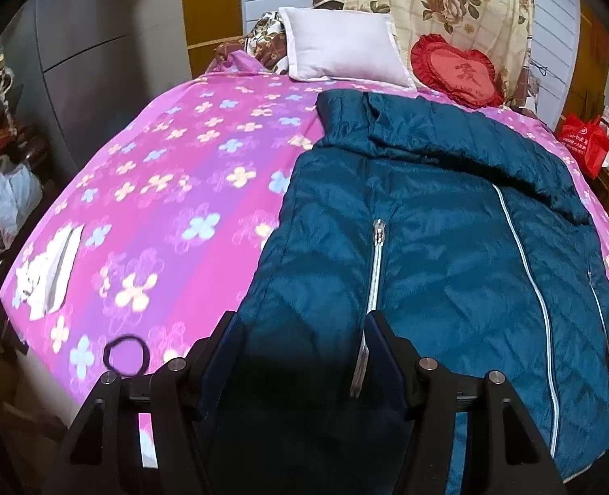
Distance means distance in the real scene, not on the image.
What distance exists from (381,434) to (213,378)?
0.100 metres

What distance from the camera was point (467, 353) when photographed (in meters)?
0.129

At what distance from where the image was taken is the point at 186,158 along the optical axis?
1.071 feet

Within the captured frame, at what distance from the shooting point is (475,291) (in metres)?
0.158

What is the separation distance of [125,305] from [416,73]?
3.712 feet

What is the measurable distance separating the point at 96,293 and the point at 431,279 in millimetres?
309

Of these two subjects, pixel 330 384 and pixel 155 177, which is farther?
pixel 155 177

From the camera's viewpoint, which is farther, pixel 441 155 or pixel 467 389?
pixel 441 155

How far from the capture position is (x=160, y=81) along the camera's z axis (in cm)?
108.8

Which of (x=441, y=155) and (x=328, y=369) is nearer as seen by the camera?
(x=328, y=369)

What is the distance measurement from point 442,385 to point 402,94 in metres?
0.733

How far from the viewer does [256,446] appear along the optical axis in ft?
0.321

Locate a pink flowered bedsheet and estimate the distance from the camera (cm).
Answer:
[174, 190], 27.8 cm

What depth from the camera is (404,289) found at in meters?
0.168

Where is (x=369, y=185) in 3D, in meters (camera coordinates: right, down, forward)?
(0.066, -0.064, 0.244)

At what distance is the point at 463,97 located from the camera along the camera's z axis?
0.700 metres

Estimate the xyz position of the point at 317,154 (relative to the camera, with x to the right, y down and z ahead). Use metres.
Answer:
(0.015, -0.105, 0.267)

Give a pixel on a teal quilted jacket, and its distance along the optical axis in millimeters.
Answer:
(446, 238), 196 millimeters

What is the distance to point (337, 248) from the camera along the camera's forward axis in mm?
188
